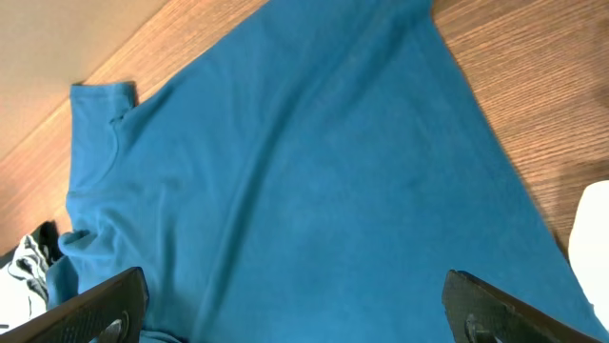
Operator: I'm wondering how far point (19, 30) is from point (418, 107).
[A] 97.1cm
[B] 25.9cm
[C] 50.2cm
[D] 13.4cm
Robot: [C] 50.2cm
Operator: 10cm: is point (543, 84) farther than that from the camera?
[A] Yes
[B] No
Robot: [A] Yes
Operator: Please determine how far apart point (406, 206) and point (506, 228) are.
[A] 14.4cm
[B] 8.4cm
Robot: [B] 8.4cm
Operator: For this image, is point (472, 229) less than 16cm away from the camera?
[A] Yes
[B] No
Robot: [B] No
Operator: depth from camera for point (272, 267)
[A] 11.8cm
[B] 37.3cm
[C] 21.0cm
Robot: [B] 37.3cm
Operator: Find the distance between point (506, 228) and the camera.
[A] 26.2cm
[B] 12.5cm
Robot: [A] 26.2cm
